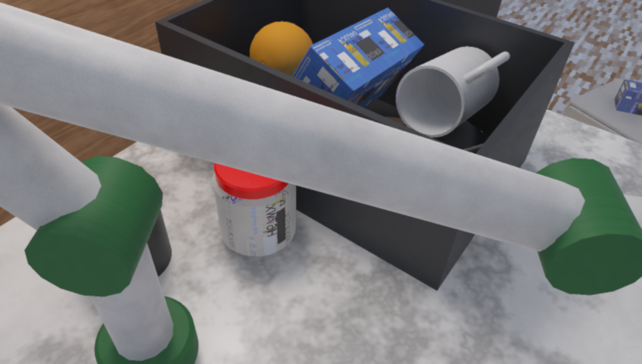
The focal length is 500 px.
farther target (the mug at column 439, row 95, the jar at column 253, row 211) ... the mug
the spot at pixel column 250, row 176 vs the spot at pixel column 389, row 32 nearer ... the spot at pixel column 250, row 176
distance camera to the box at column 360, row 58 ... 528 mm
camera depth of the spot at pixel column 588, row 117 ... 1511 mm
the spot at pixel column 11, row 186 range from camera ... 275 mm
closer to camera (the spot at pixel column 454, row 329 vs the spot at pixel column 374, row 18) ... the spot at pixel column 454, row 329
camera range to the spot at pixel column 612, row 318 ... 489 mm
